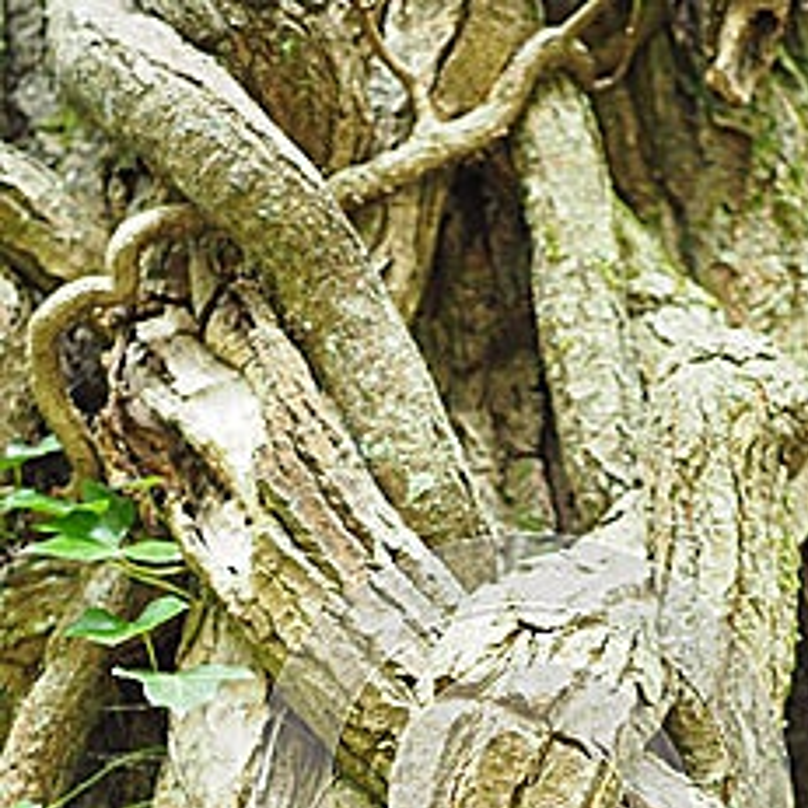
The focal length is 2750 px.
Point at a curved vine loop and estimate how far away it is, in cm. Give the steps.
Pixel: (82, 309)
Opposite edges: (47, 421), (152, 208)
Apparent size = √((152 - 47)² + (421 - 208)²) = 237 px
True size ≈ 9.0 cm
Distance from the camera = focal length · true size / apparent size = 2750 · 9.0 / 237 = 104.4 cm
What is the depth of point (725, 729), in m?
0.979
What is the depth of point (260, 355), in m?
1.025
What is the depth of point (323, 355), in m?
1.041
